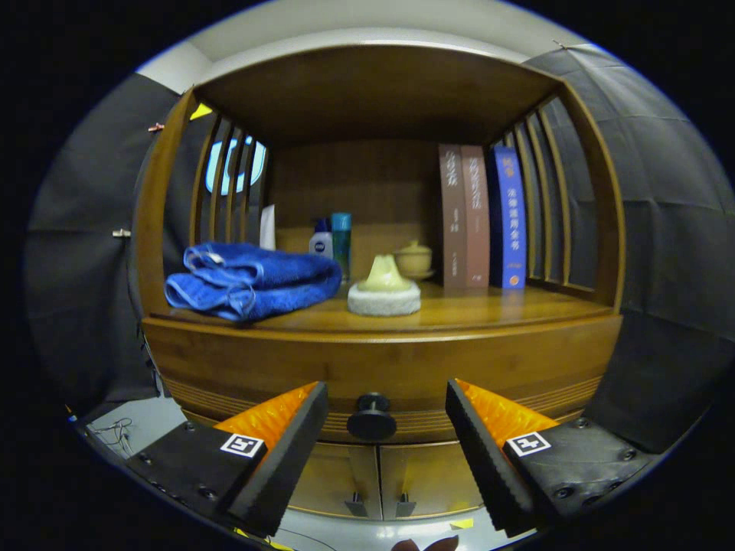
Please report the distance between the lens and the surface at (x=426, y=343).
17.7 centimeters from the camera.
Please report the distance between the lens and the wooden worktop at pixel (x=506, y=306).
23.8 centimeters from the camera.
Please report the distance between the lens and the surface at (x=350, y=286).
41.0 centimeters from the camera.
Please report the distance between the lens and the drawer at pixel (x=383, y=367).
18.1 centimeters from the camera.
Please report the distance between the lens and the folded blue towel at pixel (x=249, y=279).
22.7 centimeters from the camera.
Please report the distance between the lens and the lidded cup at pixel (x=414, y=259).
42.9 centimeters from the camera.
